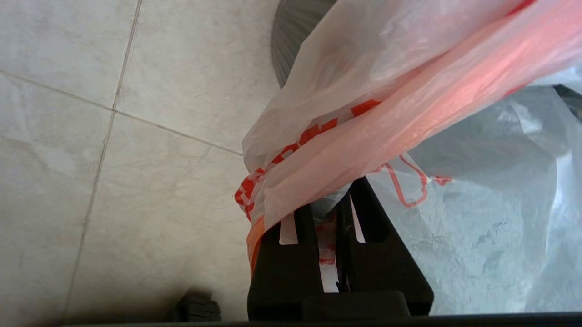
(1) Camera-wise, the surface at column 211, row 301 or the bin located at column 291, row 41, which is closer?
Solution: The bin located at column 291, row 41.
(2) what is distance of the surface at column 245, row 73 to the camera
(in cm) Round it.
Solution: 35 centimetres.
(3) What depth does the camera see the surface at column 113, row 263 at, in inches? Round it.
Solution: 18 inches.
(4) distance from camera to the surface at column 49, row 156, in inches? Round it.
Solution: 14 inches.
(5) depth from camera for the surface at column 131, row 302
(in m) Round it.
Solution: 0.50 metres.
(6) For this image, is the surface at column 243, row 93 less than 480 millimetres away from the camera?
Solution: Yes.
